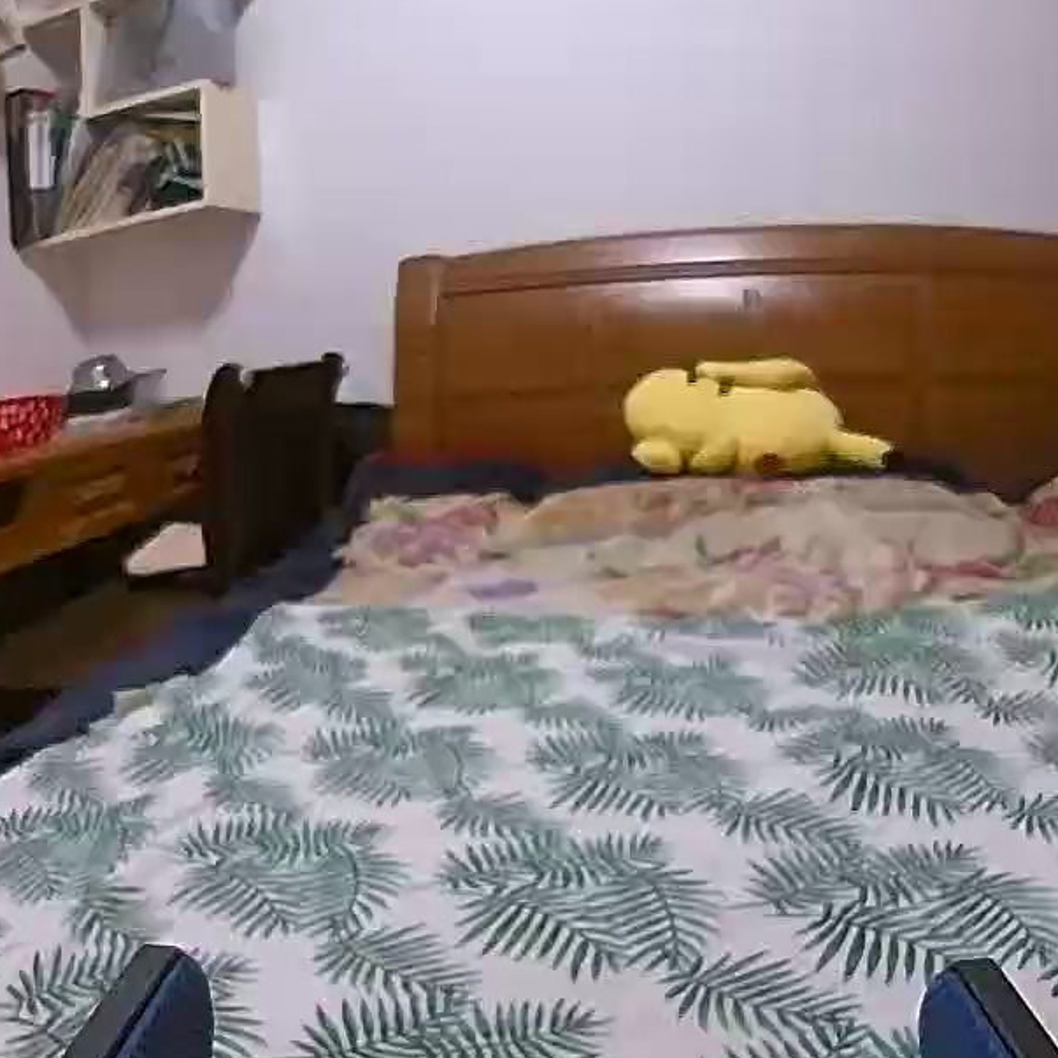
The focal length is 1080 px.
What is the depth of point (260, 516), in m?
1.678
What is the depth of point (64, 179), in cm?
207.6
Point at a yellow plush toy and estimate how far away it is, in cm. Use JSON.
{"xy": [736, 416], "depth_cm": 184.4}
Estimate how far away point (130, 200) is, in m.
2.083
